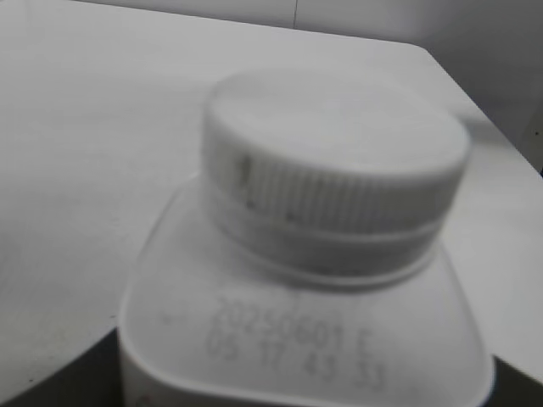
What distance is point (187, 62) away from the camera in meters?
0.442

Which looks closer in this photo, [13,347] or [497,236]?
[13,347]

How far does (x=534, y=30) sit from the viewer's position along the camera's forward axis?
1.960ft

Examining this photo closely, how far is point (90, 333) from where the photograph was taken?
172 mm

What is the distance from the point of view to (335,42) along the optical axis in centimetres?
57.0

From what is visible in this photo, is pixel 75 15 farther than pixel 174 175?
Yes

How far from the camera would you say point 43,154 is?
0.893 ft

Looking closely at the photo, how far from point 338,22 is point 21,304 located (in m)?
0.558

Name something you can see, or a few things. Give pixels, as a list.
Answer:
- ribbed cap (335, 162)

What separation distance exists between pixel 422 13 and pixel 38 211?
1.849ft

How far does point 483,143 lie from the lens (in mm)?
360

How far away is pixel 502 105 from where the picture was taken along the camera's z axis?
66.2 cm

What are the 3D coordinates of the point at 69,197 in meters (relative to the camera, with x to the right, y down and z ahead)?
(-0.115, 0.004, 0.241)

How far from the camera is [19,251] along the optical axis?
203 millimetres

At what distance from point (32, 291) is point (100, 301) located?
0.098 feet

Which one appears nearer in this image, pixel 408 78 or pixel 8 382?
pixel 8 382

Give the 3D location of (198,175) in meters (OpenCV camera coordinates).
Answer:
(-0.048, -0.010, 0.273)

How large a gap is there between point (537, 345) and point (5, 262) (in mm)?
249
